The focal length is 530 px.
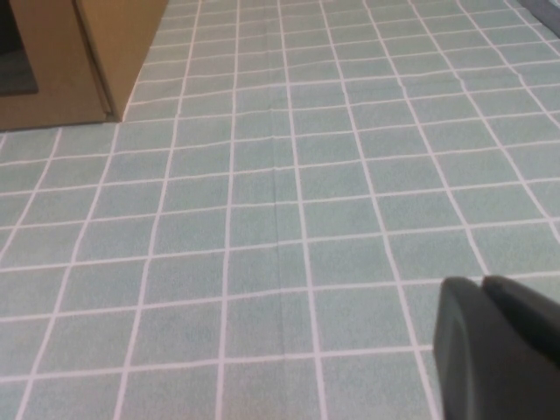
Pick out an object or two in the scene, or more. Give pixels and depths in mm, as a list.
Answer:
- brown cardboard box (78,52): 402 mm
- green cloth (288,218): 335 mm

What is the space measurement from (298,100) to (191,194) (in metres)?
0.142

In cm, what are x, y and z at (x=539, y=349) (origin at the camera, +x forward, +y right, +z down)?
(6.6, 3.3, 1.7)

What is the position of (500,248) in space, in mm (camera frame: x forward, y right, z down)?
(298, 127, 18)

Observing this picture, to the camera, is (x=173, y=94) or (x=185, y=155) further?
(x=173, y=94)

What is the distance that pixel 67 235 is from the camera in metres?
0.344

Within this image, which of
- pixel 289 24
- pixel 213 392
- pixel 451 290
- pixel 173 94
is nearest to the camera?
pixel 451 290

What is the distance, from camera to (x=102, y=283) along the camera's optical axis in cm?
30.8

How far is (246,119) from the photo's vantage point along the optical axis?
43.3cm

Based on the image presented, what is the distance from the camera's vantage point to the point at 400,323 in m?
0.266

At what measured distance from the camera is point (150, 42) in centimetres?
56.5

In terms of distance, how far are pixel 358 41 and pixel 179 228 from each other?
0.974 feet

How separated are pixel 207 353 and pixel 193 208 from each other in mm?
117

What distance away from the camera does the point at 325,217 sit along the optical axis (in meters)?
0.332

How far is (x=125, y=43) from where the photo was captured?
0.473 m

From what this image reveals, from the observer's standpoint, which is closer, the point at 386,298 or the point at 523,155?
the point at 386,298

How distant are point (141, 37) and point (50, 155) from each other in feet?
0.574

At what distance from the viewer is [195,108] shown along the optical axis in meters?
0.454
